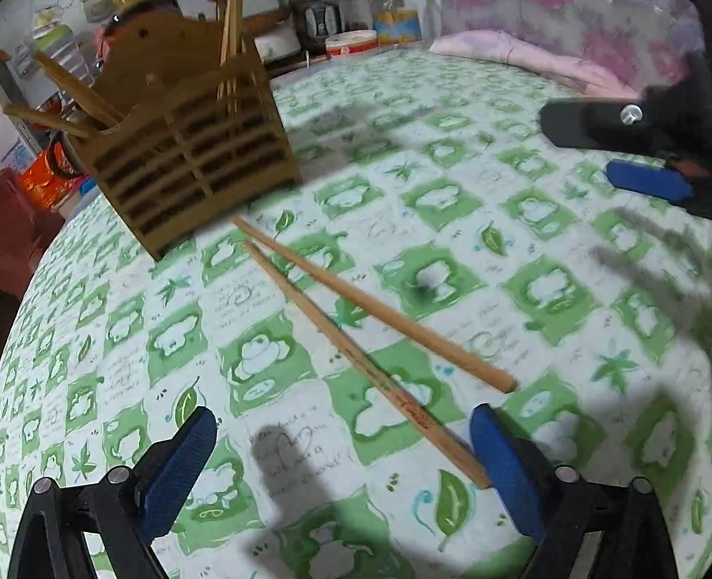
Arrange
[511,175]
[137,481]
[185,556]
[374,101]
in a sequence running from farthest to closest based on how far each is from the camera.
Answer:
[374,101]
[511,175]
[185,556]
[137,481]

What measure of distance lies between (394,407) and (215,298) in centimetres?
12.4

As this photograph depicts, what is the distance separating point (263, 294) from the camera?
172 mm

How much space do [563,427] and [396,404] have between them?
72 millimetres

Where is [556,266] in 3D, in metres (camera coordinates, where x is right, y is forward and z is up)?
(0.110, 0.148, 0.015)

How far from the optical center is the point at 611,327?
0.387 feet

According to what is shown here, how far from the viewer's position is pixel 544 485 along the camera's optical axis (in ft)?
0.194

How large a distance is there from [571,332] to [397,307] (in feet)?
0.287

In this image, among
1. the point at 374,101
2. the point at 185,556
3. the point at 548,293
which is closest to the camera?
the point at 185,556

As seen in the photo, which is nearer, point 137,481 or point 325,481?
point 137,481

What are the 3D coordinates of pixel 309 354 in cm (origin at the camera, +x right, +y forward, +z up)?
(-2.1, 14.2, -3.0)

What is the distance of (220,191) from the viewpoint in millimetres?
218

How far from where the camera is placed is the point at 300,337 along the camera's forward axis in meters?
0.148

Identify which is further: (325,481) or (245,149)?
(245,149)

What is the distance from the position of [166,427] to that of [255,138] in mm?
203

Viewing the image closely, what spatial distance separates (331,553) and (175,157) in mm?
251

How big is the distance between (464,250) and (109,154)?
9.55 inches

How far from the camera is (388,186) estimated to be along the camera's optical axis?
216 mm

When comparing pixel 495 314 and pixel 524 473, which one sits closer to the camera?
pixel 524 473

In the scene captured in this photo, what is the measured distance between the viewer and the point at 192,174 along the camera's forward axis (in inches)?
7.92

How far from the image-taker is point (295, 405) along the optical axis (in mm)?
127

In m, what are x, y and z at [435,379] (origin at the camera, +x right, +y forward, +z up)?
(0.033, 0.124, -0.037)

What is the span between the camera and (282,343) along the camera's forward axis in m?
0.148
